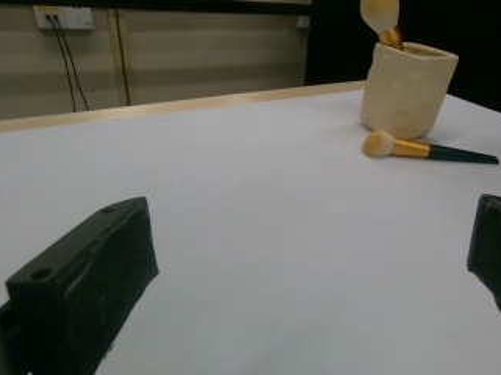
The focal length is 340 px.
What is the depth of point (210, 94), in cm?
166.2
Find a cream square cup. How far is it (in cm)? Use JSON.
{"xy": [409, 77], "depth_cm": 39.0}
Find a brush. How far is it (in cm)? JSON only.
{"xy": [381, 144], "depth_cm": 38.8}
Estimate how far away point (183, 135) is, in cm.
39.1
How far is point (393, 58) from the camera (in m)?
0.40
